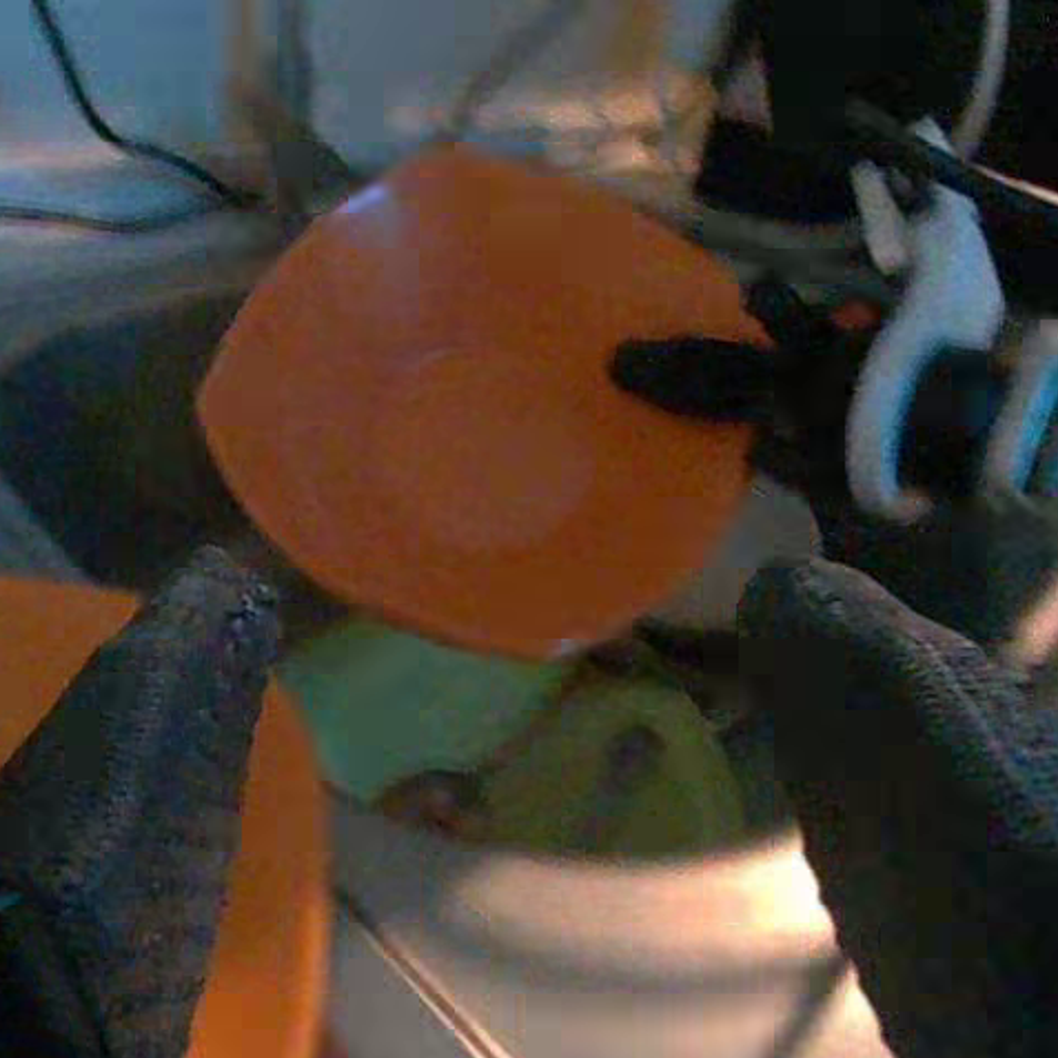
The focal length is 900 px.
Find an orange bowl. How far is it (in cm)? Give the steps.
Location: (464, 422)
Edge pixels: (277, 264), (711, 549)
Size in the image = √((711 − 277)² + (549 − 264)²) = 519 px
Real size ≈ 17.5 cm
Depth = focal length × real size ÷ size in the image = 900 × 17.5 ÷ 519 = 30.3 cm
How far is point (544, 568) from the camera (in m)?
0.282
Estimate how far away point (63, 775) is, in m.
0.065
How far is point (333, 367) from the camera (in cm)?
32.5
